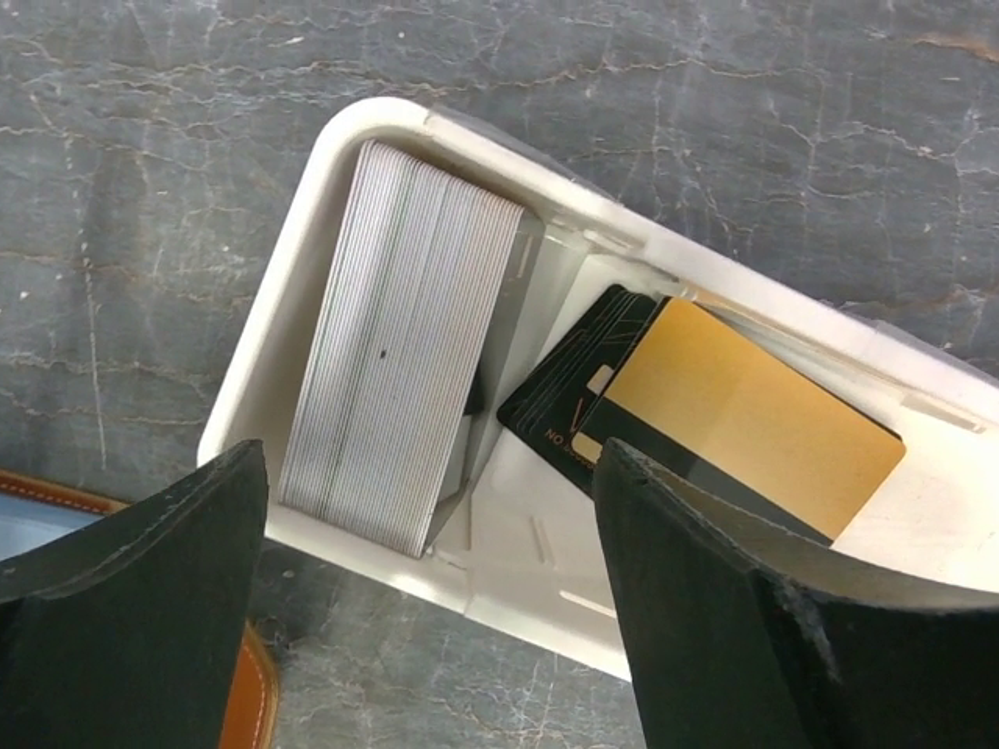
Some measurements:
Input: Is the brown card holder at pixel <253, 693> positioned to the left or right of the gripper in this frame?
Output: left
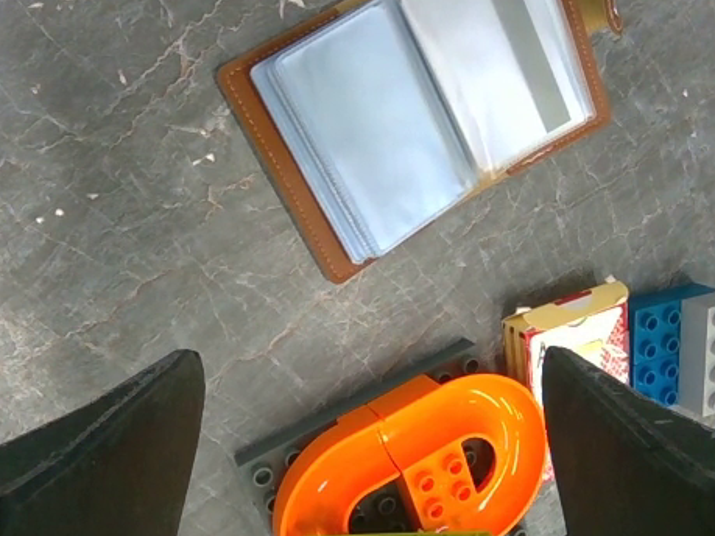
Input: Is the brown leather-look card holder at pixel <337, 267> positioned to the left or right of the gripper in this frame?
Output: left
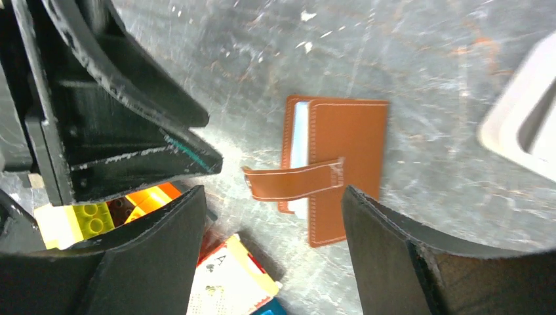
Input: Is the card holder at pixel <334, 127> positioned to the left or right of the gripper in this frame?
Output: right
